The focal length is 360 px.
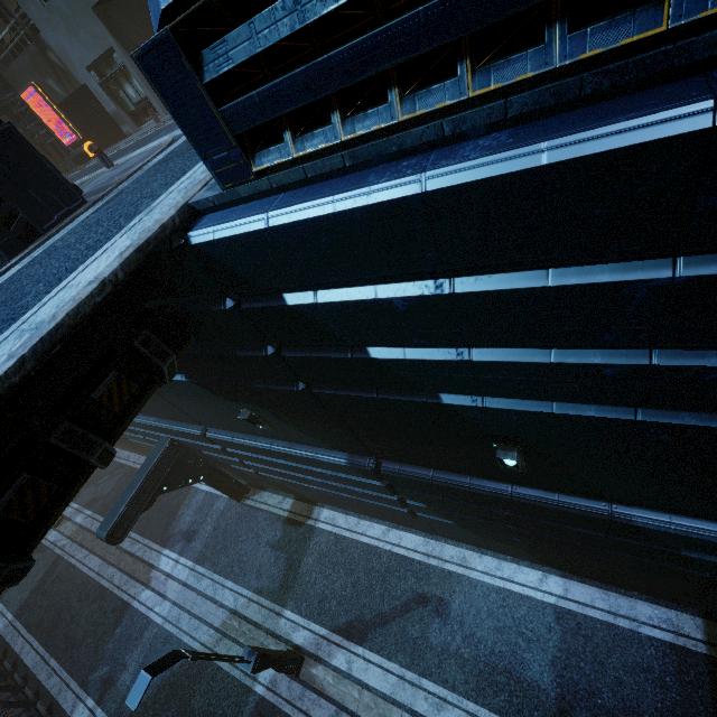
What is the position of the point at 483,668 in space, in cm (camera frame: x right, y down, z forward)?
(335, 830, 961)

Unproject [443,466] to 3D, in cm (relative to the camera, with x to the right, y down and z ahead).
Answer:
(165, 211, 700)

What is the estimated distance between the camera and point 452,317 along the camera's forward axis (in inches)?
133

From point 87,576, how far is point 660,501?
73.6ft

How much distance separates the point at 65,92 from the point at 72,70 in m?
1.69

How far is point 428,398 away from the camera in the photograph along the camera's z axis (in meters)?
4.77

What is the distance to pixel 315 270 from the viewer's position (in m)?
3.51

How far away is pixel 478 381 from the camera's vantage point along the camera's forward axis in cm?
404

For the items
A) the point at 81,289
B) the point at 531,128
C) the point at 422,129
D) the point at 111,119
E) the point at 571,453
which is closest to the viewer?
the point at 531,128

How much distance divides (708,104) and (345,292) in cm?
274

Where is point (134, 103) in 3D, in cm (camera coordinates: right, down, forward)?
(-1098, -1252, 1761)

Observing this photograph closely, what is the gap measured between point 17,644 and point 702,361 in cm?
2578

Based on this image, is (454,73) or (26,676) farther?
(26,676)

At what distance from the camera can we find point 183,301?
513 cm

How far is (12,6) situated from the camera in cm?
1634

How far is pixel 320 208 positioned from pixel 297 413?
16.9ft

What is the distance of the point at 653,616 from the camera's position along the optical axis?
29.5 ft

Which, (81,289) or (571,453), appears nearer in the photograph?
(81,289)

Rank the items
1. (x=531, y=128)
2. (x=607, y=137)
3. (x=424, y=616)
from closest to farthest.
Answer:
(x=607, y=137) → (x=531, y=128) → (x=424, y=616)

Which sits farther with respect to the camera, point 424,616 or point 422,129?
point 424,616

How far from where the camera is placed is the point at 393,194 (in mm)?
2619

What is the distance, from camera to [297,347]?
16.4 ft

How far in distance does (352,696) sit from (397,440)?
8.94m
